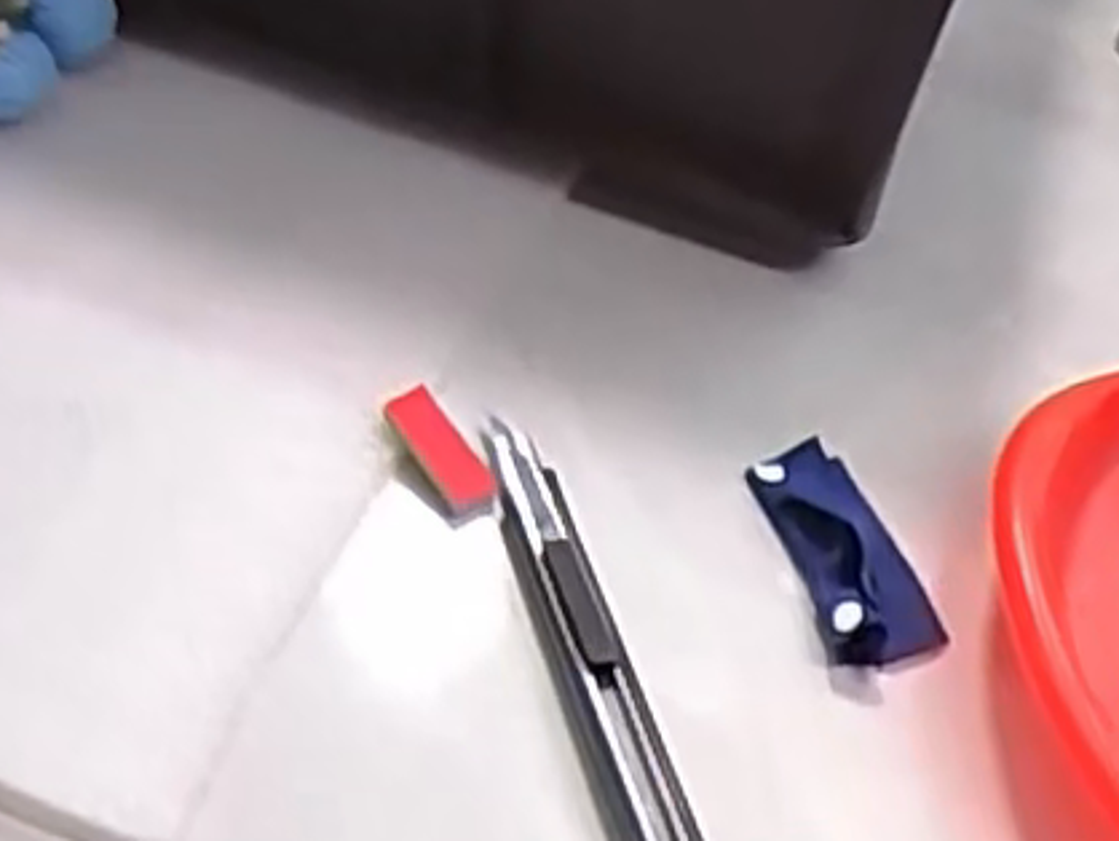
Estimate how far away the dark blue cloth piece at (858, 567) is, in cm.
41.1
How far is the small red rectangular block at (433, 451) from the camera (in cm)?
42.0
